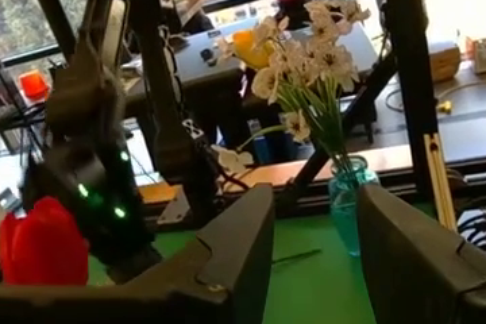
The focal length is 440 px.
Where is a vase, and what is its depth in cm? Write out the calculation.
Position in the image: (350, 174)
Opposite edges: (340, 234), (360, 157)
Span in pixels = √((360 − 340)² + (234 − 157)²) = 80 px
Actual span ≈ 10.8 cm
Distance from the camera = focal length × actual span ÷ span in pixels = 440 × 10.8 ÷ 80 = 59.4 cm
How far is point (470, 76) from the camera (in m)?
3.348
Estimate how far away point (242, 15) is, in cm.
353.7
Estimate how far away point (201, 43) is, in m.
1.446
